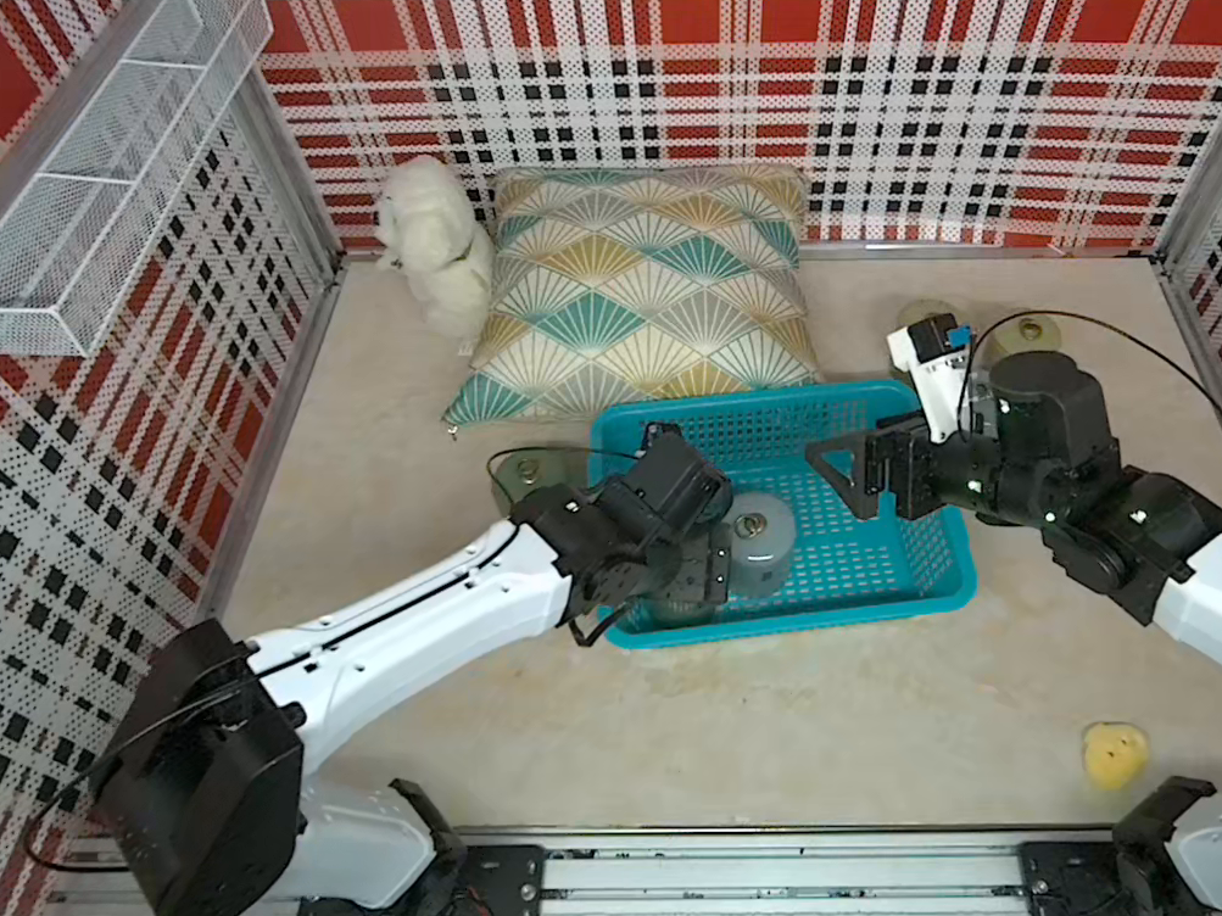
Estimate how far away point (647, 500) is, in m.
0.636
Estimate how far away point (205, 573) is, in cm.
98.8
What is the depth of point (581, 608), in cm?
58.8
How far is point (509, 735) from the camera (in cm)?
84.3
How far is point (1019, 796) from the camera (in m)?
0.811
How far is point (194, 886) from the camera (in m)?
0.406
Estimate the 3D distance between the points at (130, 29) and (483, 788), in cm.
77.8
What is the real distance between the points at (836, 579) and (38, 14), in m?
0.894
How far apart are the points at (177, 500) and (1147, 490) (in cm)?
92.7
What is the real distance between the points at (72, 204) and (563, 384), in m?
0.457
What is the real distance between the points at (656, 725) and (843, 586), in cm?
23.6
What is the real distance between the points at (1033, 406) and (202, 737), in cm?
51.0
